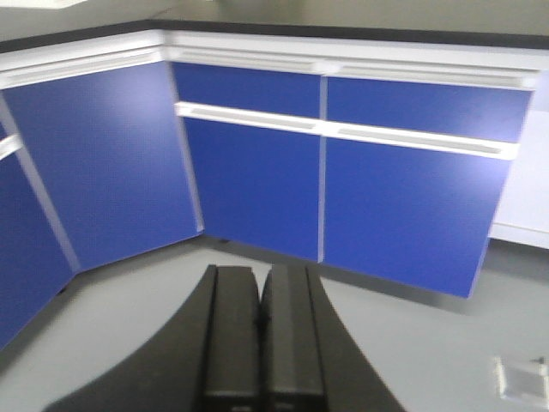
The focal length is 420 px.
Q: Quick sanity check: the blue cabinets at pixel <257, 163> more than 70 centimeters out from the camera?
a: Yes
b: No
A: a
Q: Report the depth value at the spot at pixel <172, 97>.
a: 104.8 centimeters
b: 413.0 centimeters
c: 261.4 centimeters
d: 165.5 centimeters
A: a
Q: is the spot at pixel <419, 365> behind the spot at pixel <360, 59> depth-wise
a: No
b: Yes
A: b
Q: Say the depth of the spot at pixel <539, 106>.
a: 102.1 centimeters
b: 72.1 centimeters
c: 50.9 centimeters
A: a
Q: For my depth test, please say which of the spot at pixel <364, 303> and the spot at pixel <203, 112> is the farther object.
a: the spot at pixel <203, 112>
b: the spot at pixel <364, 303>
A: b
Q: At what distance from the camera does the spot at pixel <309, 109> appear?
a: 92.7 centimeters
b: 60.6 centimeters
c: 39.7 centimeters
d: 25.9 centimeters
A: a
